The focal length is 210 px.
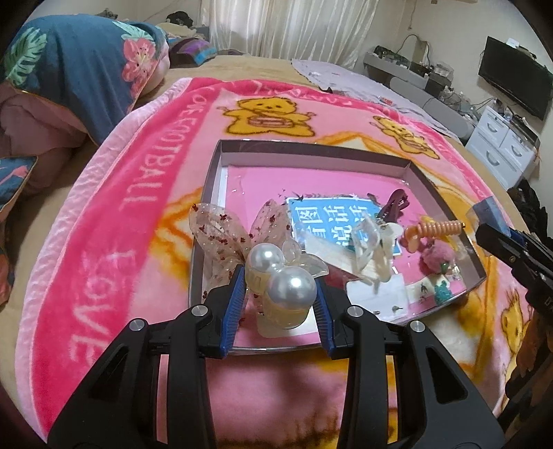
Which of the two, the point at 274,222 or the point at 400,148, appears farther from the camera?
the point at 400,148

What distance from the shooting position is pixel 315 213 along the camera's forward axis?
22.7 cm

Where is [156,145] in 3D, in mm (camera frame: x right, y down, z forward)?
(-189, -119, 285)

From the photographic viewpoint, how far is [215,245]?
145 mm

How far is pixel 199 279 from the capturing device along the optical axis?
0.435 feet

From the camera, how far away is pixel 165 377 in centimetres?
10.3

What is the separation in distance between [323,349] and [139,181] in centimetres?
27.5

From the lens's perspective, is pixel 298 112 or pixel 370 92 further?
pixel 370 92

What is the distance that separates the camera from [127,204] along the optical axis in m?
0.21

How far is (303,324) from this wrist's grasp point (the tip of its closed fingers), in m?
0.05

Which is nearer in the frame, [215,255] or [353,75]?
[215,255]

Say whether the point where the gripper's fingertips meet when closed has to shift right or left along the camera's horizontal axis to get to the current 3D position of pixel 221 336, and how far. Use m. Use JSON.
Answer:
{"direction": "left", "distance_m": 0.019}

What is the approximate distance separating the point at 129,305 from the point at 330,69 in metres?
1.57

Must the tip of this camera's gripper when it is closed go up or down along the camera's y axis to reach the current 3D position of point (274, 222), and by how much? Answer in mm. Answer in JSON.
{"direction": "up", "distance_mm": 33}

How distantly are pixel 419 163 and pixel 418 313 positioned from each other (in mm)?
360

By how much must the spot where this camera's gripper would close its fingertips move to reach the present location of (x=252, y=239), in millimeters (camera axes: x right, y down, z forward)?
(-17, -21, 23)

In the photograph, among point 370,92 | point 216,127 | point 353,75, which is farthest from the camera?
point 353,75

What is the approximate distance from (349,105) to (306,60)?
1.13 meters

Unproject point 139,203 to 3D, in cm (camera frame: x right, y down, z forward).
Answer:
(-15.7, -1.9, 20.9)

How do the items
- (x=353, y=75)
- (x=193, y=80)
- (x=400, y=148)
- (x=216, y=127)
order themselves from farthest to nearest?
(x=353, y=75) → (x=193, y=80) → (x=400, y=148) → (x=216, y=127)

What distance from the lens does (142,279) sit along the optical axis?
0.15m

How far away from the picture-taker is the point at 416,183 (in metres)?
0.28

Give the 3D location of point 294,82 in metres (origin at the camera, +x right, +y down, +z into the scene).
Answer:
(0.072, -0.527, 0.689)

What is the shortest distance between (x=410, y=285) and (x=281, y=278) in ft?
0.54

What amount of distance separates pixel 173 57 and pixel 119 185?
99.7 centimetres

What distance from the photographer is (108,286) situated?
141 millimetres

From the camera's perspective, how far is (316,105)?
0.49 m
